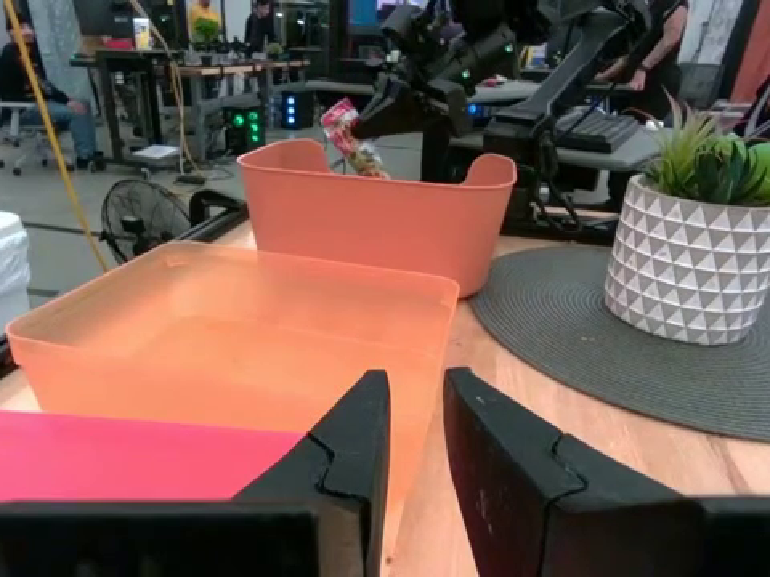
Input: The white plant pot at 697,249: left or right of the hand?
Output: right
Input: Is the gap between the fingertips and the light orange bin at 403,225 smaller than 70 cm?
Output: yes
Input: How far is the white plant pot beyond where the jaws currently end, along the gripper axis?
Output: 31.2 cm
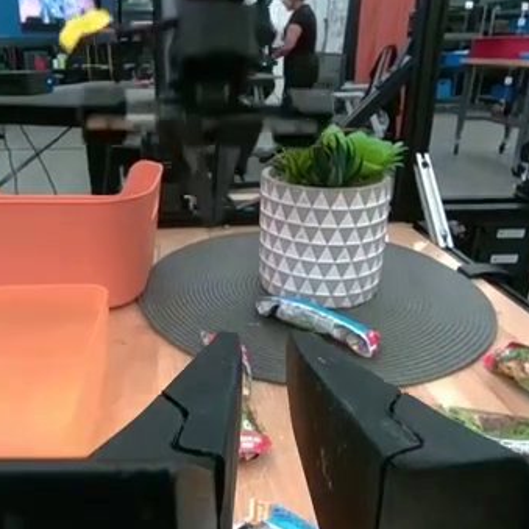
Input: The white plant pot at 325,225: left or right of the hand?
Output: right
Input: How far is the white plant pot beyond where the jaws currently end, along the gripper axis?
Output: 37.1 cm
